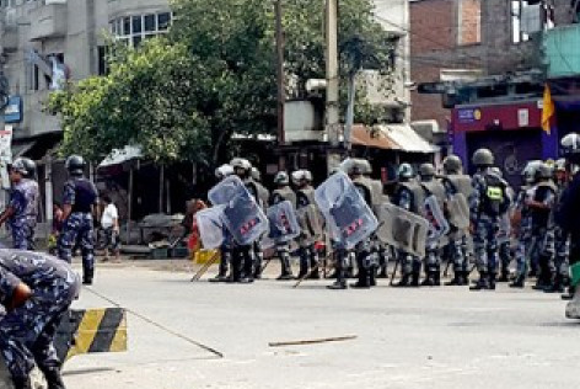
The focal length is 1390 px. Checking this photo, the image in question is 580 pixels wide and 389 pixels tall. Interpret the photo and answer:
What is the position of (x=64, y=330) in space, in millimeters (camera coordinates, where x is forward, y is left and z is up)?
(11212, 1825, -1098)

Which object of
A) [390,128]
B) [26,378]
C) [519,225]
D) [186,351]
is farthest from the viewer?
[390,128]

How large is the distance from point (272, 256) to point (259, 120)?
10091 millimetres

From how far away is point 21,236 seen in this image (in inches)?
773

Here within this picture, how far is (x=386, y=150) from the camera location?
145ft

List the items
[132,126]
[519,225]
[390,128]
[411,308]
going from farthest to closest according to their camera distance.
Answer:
[390,128]
[132,126]
[519,225]
[411,308]

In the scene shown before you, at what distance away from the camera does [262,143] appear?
40.8 meters

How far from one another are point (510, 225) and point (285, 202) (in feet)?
13.3

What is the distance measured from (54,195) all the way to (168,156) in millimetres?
16132

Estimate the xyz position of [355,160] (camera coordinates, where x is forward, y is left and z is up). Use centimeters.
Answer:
(2202, -103, 53)

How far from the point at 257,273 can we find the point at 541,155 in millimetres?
13064

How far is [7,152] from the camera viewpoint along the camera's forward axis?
36.2 m

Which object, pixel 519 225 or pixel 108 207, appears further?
pixel 108 207

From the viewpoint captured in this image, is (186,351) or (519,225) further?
(519,225)

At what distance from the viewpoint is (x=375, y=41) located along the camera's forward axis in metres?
39.7

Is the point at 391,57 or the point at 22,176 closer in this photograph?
the point at 22,176

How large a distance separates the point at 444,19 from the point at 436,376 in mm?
43499

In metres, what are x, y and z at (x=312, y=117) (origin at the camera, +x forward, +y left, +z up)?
(36.86, -0.60, 2.02)

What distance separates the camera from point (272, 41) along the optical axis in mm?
37421

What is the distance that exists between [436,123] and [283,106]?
13.6 meters

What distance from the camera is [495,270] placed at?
21.2 metres

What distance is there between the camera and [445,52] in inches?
1924

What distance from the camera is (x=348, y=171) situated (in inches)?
871
